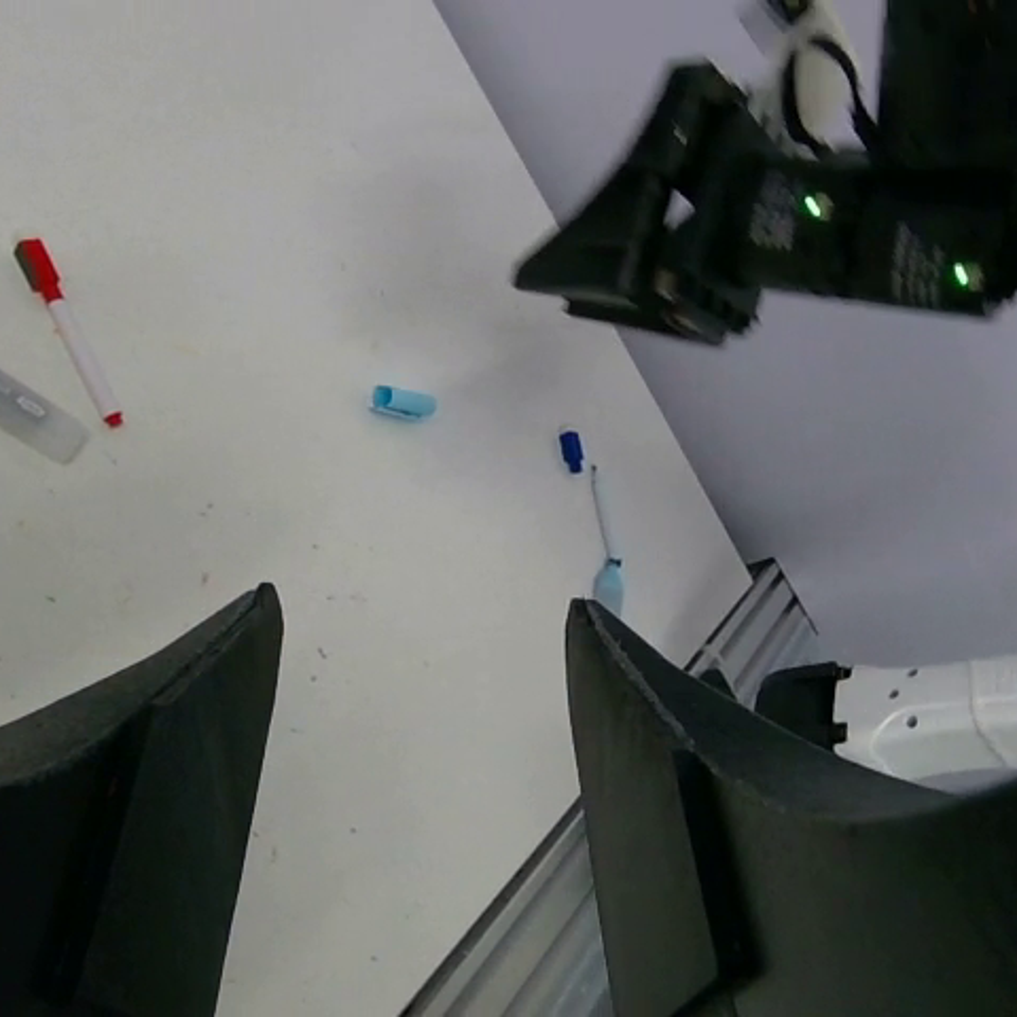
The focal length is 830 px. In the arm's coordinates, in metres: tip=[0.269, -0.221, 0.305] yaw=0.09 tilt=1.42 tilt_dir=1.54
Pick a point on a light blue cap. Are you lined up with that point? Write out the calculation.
Light blue cap: at (390, 401)
Going straight down, the gripper lands at: (18, 805)
Offset right in the image ≈ 0.158 m
Offset up in the image ≈ 0.271 m
Image right, in the arm's axes = (cos(yaw), sin(yaw)) = (cos(0.09), sin(0.09)) = (0.996, 0.090)
Image up, in the arm's axes = (-sin(yaw), cos(yaw)) = (-0.090, 0.996)
Move = offset right × image right + offset up × image up = 0.158 × (0.996, 0.090) + 0.271 × (-0.090, 0.996) = (0.133, 0.284) m
Target = tip + move = (0.269, -0.221) + (0.133, 0.284) = (0.402, 0.063) m
Distance to move = √(0.133² + 0.284²) = 0.314 m
Lined up (within 0.02 m)? 0.314 ≥ 0.02, so no
